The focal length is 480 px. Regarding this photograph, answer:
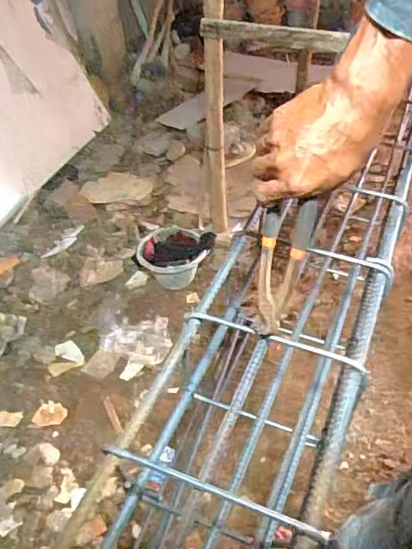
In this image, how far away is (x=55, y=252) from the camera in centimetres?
206.8

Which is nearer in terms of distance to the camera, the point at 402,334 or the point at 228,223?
the point at 402,334

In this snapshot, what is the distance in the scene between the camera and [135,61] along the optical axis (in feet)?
8.908

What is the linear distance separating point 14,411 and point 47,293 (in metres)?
0.533

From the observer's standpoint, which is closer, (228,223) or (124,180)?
(228,223)

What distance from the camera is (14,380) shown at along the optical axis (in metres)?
1.602

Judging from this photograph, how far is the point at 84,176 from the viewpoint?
99.18 inches

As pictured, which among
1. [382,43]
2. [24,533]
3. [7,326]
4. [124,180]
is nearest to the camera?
[382,43]

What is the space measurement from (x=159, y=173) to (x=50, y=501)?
161.9 cm

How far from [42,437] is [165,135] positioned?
190.1cm

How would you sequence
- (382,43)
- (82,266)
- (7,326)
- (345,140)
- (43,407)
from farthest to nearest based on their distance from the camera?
(82,266) → (7,326) → (43,407) → (345,140) → (382,43)

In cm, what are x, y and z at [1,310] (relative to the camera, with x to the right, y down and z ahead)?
(-78.1, 13.9, 183.4)

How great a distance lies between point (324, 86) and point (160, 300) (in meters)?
1.470

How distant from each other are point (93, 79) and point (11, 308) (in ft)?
4.868

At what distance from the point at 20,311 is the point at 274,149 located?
1.628 meters

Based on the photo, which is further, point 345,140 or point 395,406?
point 395,406

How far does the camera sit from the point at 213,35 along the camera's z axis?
1539mm

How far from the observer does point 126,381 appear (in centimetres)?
156.6

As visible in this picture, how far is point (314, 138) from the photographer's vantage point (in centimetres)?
40.3

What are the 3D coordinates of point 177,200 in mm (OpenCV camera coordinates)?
(-133, -343, 2230)

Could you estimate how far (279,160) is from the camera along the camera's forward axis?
0.429 metres

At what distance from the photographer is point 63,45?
255.1 cm

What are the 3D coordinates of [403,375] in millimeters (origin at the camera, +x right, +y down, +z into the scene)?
(595, 305, 1422)
